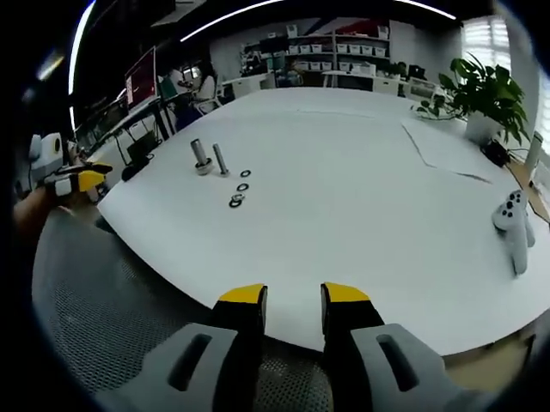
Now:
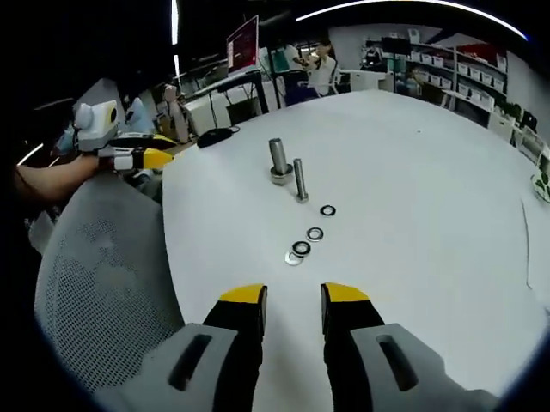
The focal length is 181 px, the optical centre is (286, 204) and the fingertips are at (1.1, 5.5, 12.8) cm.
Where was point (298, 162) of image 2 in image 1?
[216, 146]
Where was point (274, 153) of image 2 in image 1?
[196, 150]
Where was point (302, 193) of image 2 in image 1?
[224, 170]
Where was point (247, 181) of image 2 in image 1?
[180, 181]
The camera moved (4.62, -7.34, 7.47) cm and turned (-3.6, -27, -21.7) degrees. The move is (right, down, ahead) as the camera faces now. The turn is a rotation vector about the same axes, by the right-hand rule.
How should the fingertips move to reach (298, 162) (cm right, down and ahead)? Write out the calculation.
Match in image 1: (216, 146)
Lens distortion: too large to triangulate
Depth by eye ≈ 19.7 cm
Right of the camera = (x − centre x) × depth / focal length = (298 − 286) × 19.7 / 181 = 1.3 cm
Down from the camera = (y − centre y) × depth / focal length = (162 − 204) × 19.7 / 181 = -4.6 cm
From the fingertips = (right, down, depth) − fingertips = (1.3, -4.6, 19.7) − (1.1, 5.5, 12.8) = (0.2, -10.1, 6.9) cm
Is that point where the fingertips would close? no
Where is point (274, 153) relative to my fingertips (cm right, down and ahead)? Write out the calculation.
Match in image 1: (196, 150)
Lens distortion: too large to triangulate
Depth by eye ≈ 24.0 cm
Right of the camera = (x − centre x) × depth / focal length = (274 − 286) × 24.0 / 181 = -1.6 cm
Down from the camera = (y − centre y) × depth / focal length = (153 − 204) × 24.0 / 181 = -6.8 cm
From the fingertips = (right, down, depth) − fingertips = (-1.6, -6.8, 24.0) − (1.1, 5.5, 12.8) = (-2.7, -12.3, 11.2) cm
Is that point where the fingertips would close? no
